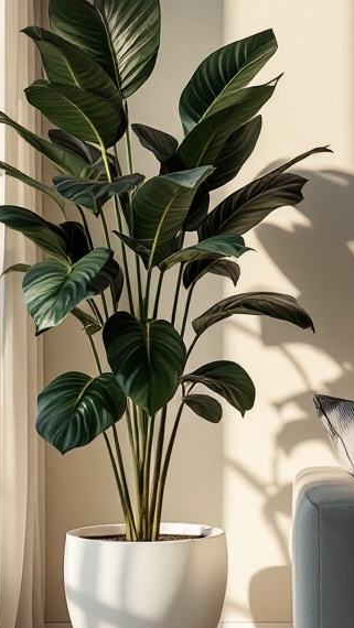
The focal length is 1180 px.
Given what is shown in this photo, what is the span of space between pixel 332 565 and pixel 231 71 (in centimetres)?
139

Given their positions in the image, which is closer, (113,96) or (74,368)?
(113,96)

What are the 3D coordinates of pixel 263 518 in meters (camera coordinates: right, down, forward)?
(0.27, 0.64, 3.72)

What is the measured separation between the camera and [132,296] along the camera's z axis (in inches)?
148

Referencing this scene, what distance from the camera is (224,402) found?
378cm

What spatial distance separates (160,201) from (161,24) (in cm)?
101

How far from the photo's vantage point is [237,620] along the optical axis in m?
3.74

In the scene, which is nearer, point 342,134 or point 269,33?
point 269,33

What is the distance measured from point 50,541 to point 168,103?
1455mm

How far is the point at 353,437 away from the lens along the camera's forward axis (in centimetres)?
281

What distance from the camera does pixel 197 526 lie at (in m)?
3.41

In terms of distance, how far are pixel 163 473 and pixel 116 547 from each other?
0.84 ft

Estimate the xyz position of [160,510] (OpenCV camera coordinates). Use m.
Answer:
(-0.05, 0.54, 3.26)

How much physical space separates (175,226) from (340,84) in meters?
0.95

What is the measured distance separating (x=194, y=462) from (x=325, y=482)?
1.17 meters

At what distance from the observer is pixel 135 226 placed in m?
3.08

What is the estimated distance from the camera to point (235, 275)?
132 inches

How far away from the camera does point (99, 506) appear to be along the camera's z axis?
3787 millimetres

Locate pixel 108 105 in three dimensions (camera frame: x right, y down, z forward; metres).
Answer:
(-0.18, -0.55, 3.08)

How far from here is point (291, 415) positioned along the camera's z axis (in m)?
3.72
